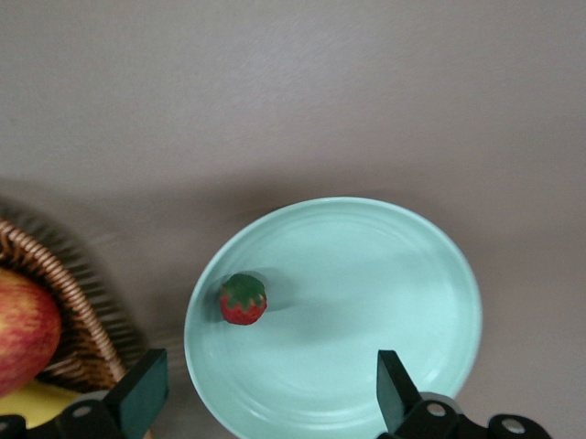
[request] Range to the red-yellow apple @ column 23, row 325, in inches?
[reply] 7.4 in.
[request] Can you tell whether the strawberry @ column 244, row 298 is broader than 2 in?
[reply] no
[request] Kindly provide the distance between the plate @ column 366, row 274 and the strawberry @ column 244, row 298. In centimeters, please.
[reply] ~8.8 cm
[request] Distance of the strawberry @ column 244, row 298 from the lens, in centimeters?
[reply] The strawberry @ column 244, row 298 sits about 22.0 cm away.
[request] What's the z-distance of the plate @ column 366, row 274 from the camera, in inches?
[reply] The plate @ column 366, row 274 sits about 9.8 in away.
